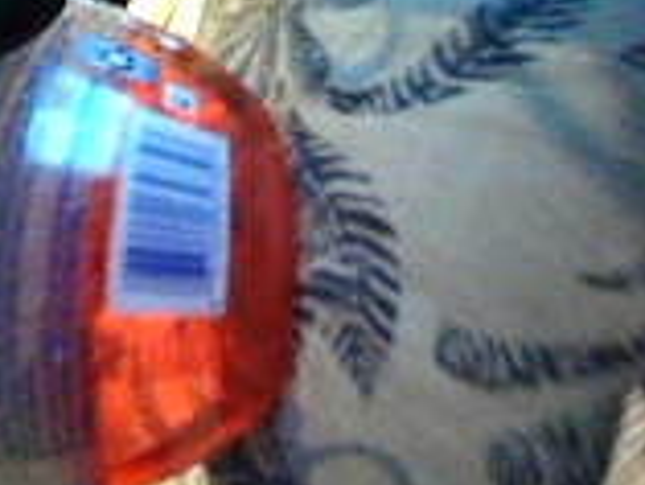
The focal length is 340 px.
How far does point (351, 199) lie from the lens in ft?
0.225

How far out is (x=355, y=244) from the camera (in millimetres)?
67

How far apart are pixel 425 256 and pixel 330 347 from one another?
0.093 ft

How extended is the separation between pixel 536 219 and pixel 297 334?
0.056 m

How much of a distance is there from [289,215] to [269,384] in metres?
0.040

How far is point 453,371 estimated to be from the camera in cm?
5.0

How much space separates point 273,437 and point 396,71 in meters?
0.093

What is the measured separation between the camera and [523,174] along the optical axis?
0.145 feet

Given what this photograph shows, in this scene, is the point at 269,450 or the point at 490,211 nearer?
the point at 490,211

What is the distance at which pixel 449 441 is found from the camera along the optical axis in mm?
48

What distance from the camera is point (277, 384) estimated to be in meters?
0.075

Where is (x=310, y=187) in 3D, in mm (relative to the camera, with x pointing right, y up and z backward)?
(-3, 13, -78)

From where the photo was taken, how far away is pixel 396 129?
61mm

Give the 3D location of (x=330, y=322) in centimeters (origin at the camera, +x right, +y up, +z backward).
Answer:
(0.2, -1.7, -7.0)

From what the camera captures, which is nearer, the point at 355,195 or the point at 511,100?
the point at 511,100

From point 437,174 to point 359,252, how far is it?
0.071 ft

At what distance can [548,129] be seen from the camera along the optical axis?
0.041 meters

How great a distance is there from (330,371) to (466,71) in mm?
64

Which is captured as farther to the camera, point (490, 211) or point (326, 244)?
point (326, 244)

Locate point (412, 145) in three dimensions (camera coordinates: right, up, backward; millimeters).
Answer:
(17, 17, -59)

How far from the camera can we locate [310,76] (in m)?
0.081
